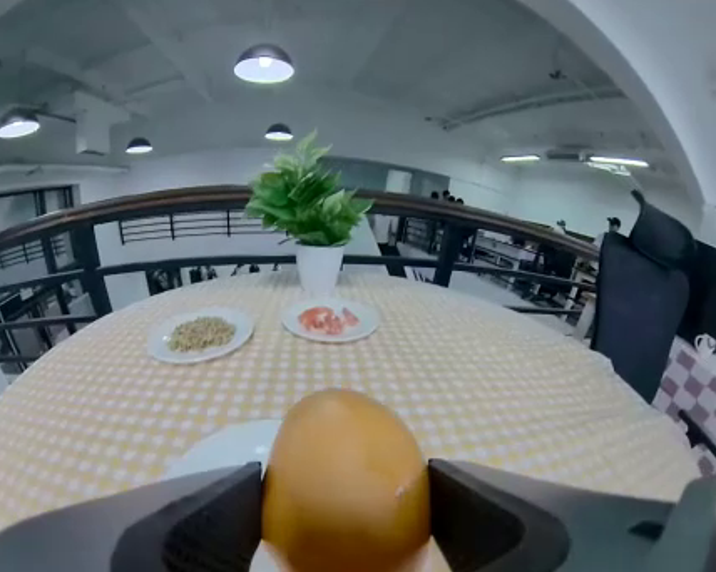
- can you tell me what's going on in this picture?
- a gripper holds a rounded orange-brown object over a table with a yellow and white checked cloth, plates of food and a potted plant, in a big indoor space with railings and hanging lamps.
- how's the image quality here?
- a bit soft and blurry, with wide-angle distortion
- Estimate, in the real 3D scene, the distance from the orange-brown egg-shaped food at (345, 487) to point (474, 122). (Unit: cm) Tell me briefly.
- Straight line: 732.7 cm.
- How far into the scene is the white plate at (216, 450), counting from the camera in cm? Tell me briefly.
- Close to 15.5 cm.
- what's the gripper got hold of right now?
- a rounded orange-brown item, maybe food
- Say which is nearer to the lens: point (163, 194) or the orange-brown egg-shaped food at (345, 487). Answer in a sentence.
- The nearer one is the orange-brown egg-shaped food at (345, 487).
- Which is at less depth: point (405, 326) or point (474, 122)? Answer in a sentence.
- Point (405, 326) is closest.
